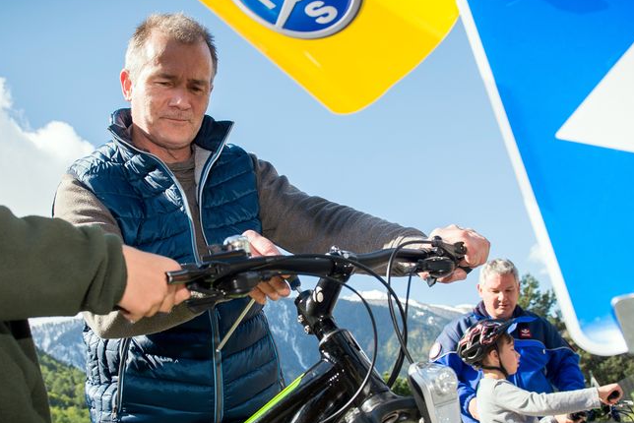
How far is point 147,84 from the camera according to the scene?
2.48 meters

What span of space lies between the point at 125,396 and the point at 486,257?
4.24 ft

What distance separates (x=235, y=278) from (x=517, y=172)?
665 millimetres

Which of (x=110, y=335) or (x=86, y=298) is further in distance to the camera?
(x=110, y=335)

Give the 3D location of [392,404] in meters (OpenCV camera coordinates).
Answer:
(0.18, 0.47, 1.49)

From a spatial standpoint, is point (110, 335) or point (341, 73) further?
point (341, 73)

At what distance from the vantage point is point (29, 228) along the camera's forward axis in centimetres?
122

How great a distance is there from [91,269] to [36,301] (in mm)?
115

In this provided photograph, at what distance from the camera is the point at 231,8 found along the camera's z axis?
480 centimetres

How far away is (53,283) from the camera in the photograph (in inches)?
47.2

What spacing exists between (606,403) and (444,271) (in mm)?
3082

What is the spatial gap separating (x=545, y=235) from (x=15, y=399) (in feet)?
3.85

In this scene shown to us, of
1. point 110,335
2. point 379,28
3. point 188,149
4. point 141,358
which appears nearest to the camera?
point 110,335

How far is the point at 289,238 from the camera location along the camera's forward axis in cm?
259

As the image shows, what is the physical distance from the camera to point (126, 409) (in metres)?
2.11

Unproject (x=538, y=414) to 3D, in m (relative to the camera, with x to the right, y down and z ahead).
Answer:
(1.38, 1.27, 3.86)

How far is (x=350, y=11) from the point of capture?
469 centimetres

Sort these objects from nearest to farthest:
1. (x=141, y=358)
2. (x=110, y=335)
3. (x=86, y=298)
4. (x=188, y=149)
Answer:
(x=86, y=298), (x=110, y=335), (x=141, y=358), (x=188, y=149)

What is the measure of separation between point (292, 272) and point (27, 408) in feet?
2.13

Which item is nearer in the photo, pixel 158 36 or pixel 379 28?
pixel 158 36

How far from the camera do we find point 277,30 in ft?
15.4

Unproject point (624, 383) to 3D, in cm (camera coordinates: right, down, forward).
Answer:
(283, 158, 572)

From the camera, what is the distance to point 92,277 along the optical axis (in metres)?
1.23
